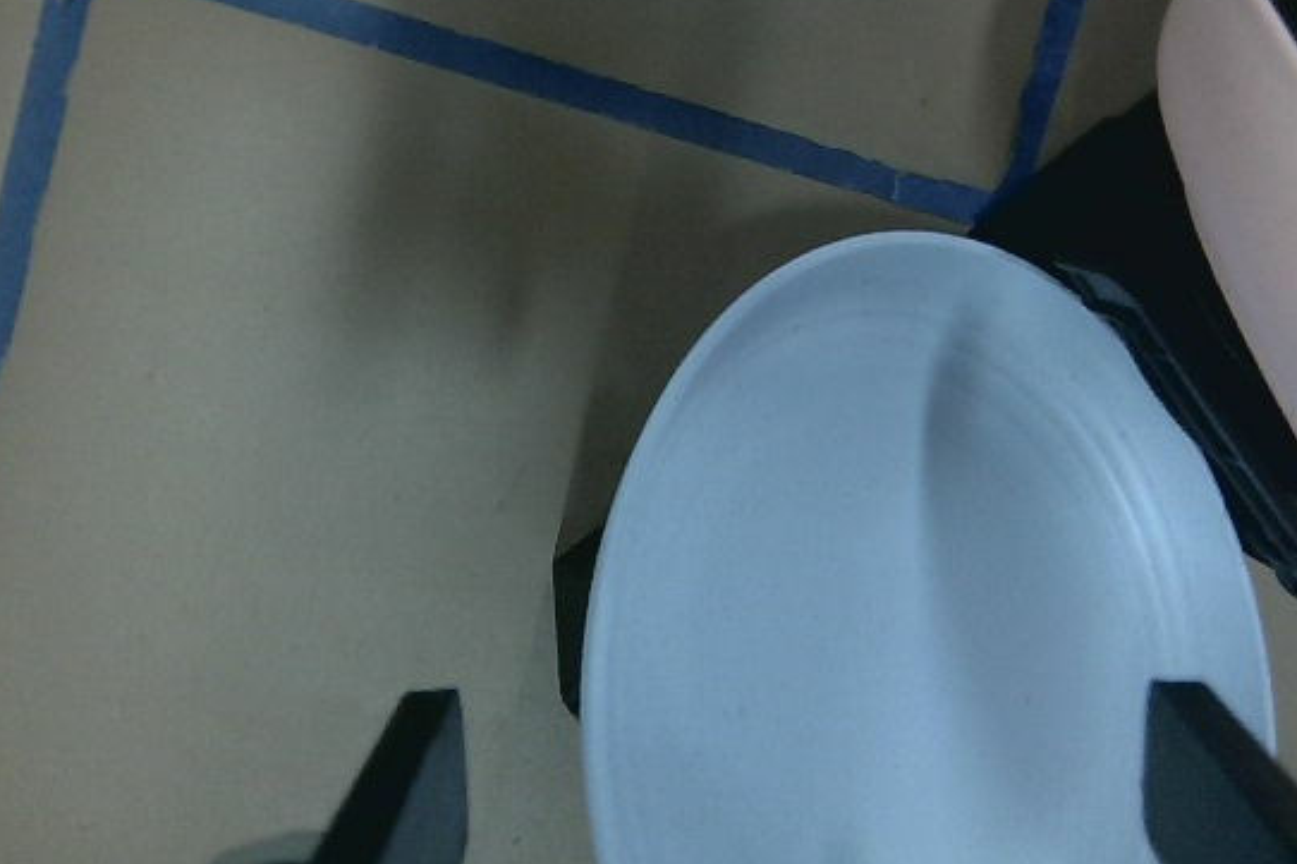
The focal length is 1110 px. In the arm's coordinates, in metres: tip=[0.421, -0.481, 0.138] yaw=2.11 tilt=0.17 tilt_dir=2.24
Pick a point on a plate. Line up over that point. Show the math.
Plate: pixel (920, 537)
Spot straight below the gripper: (713, 559)
Offset right in the image ≈ 0.055 m
Offset up in the image ≈ -0.007 m
Image right, in the arm's axes = (cos(yaw), sin(yaw)) = (cos(2.11), sin(2.11)) = (-0.513, 0.858)
Image up, in the arm's axes = (-sin(yaw), cos(yaw)) = (-0.858, -0.513)
Move = offset right × image right + offset up × image up = 0.055 × (-0.513, 0.858) + (-0.007) × (-0.858, -0.513) = (-0.022, 0.051) m
Target = tip + move = (0.421, -0.481) + (-0.022, 0.051) = (0.399, -0.430) m
Length of the move = √((-0.022)² + 0.051²) = 0.056 m
Lined up to begin with (within 0.02 m)? 0.056 ≥ 0.02, so no
